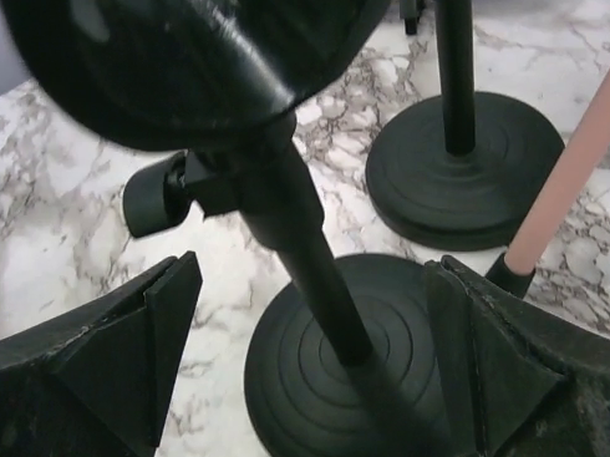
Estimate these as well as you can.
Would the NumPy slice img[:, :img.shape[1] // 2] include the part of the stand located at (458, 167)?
no
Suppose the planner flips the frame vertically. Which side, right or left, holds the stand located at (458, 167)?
right
